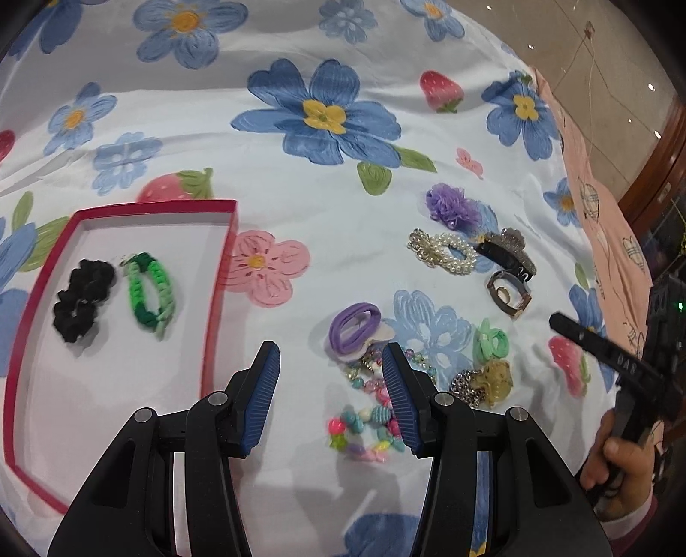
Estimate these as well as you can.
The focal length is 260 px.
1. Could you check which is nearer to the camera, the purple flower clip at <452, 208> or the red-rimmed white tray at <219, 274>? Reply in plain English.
The red-rimmed white tray, it seems.
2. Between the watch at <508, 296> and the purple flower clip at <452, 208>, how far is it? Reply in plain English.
roughly 133 mm
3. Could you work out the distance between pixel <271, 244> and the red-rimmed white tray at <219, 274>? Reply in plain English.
Somewhere around 67 mm.
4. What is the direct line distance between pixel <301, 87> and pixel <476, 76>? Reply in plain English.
About 411 mm.
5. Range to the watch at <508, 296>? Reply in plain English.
273 mm or so.
